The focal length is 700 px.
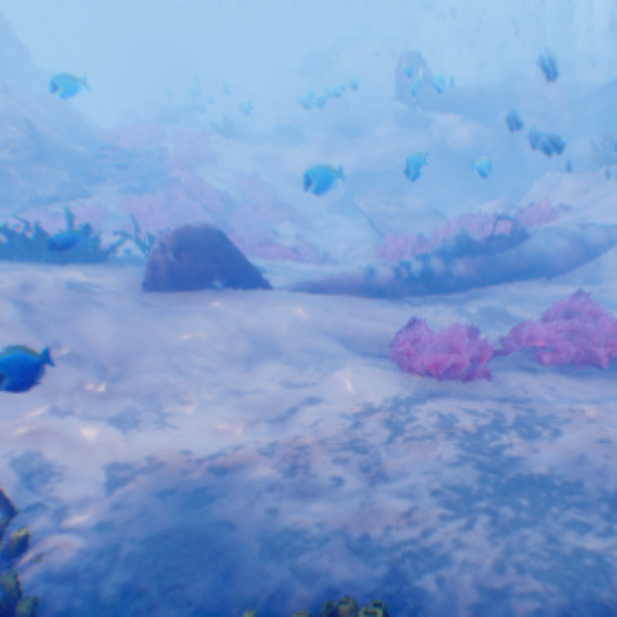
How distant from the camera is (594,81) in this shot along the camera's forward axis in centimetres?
3240

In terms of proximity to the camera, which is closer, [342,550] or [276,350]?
[342,550]

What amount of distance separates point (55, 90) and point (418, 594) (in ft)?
29.9

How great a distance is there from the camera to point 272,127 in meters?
39.6

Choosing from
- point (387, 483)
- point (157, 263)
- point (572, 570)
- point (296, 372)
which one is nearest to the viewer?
point (572, 570)

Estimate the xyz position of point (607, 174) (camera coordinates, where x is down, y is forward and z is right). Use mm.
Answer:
(-3403, 17781, 7779)

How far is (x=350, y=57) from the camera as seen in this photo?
43775mm

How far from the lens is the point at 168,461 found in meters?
7.85

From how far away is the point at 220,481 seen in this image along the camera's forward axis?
7.44 metres

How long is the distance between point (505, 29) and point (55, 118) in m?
41.4

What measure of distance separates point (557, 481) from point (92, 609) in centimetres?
477

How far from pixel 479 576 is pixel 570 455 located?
94.6 inches

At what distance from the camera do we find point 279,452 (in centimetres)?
774

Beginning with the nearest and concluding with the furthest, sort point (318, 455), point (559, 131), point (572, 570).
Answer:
point (572, 570) → point (318, 455) → point (559, 131)

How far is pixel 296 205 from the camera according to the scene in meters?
27.2

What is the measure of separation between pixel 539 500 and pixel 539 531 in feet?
1.61

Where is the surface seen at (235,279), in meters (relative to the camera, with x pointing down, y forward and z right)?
(-0.36, 11.34, -1.04)

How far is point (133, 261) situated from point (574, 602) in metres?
11.0

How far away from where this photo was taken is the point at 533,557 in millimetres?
6089

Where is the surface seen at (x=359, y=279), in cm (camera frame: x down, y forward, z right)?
(-43, 1223, 94)

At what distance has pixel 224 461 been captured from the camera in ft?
25.4

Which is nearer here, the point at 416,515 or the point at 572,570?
the point at 572,570

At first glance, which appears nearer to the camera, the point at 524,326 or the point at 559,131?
the point at 524,326
